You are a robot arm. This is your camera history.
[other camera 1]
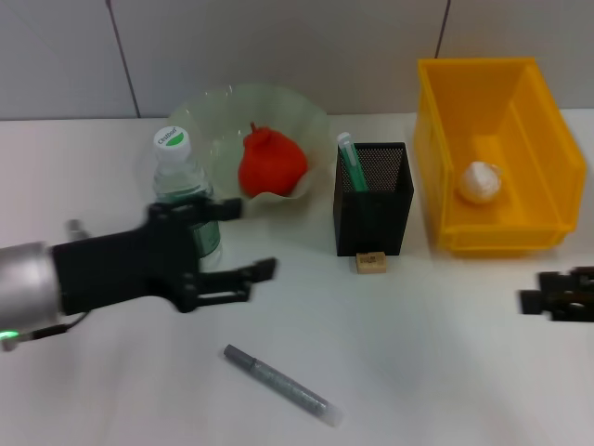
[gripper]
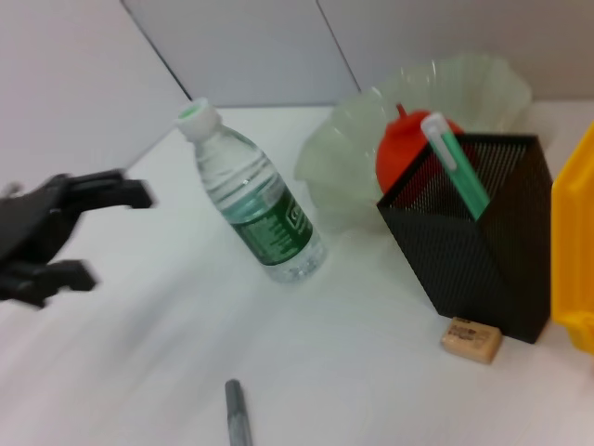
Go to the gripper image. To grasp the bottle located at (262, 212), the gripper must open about 58 mm.
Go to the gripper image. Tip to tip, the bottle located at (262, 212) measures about 178 mm.
